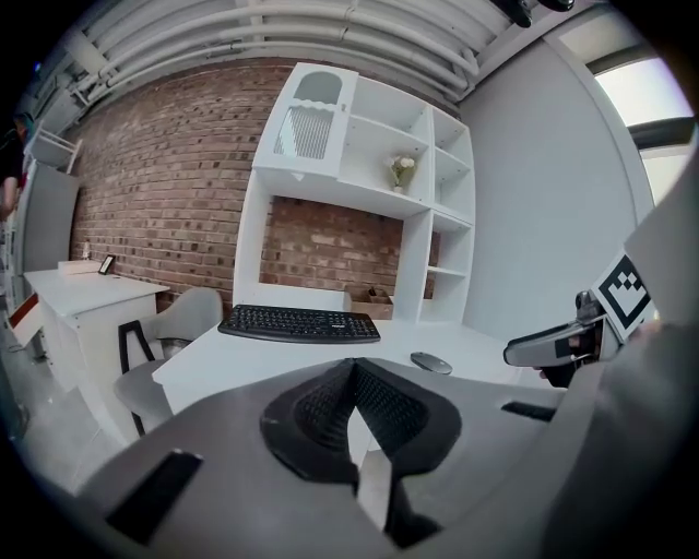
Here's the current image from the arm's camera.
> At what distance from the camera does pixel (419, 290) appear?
26.1 inches
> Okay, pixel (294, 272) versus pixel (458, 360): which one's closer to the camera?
Pixel (458, 360)
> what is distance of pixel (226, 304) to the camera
29.4 inches
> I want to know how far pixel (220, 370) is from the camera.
8.9 inches
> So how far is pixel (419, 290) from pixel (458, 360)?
13.2 inches
